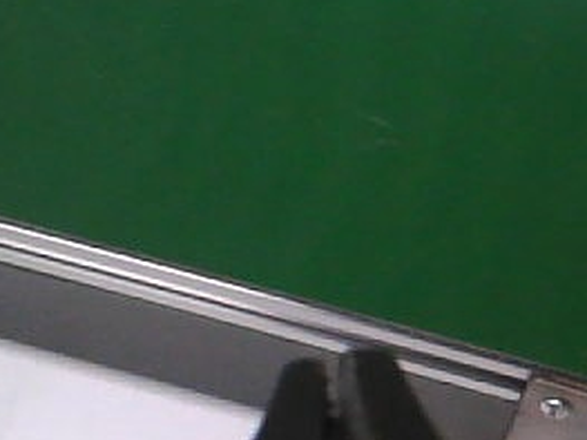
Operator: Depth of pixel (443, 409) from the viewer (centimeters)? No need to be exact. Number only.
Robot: 31
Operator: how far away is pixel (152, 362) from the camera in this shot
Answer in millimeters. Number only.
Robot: 346
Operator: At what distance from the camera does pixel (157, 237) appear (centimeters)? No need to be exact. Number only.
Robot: 30
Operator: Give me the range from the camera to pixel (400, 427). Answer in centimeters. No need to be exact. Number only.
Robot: 10
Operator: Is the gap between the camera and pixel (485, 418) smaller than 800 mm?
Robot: Yes.
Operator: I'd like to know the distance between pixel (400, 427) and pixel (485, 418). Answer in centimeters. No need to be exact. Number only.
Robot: 22
